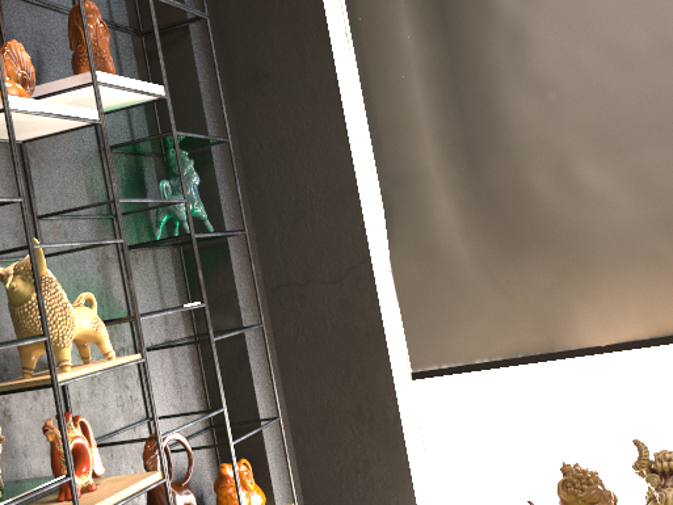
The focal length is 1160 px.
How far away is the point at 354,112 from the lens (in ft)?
14.8

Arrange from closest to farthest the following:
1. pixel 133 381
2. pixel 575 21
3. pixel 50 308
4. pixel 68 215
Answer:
pixel 50 308 < pixel 68 215 < pixel 133 381 < pixel 575 21

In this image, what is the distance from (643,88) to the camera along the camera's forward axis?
13.4 ft

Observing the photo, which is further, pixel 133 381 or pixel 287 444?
pixel 287 444

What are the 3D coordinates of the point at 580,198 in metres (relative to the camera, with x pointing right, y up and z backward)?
(0.84, 0.19, -4.13)

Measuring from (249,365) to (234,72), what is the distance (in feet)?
3.76

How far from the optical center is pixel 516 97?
4.18m

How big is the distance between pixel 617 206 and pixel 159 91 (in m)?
1.63

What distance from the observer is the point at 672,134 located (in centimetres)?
407

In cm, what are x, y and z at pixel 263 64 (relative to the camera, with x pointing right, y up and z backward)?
(-28, 72, -445)

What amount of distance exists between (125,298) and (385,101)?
127cm

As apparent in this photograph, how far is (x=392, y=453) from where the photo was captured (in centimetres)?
437

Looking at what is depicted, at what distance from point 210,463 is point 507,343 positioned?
1148mm

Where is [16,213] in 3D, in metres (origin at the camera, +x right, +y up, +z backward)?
(-0.89, 0.11, -3.18)

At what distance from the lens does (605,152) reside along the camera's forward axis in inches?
162

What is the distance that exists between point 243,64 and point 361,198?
0.70 m

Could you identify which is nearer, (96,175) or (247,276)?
(96,175)

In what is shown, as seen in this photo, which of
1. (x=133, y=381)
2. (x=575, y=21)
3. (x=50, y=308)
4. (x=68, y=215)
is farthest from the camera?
(x=575, y=21)

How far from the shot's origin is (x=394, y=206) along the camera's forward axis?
14.2 ft

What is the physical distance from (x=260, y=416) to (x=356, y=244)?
0.74 m

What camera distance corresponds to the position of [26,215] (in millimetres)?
2716

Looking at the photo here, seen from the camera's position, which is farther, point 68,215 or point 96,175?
point 96,175

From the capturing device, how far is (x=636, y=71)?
409cm
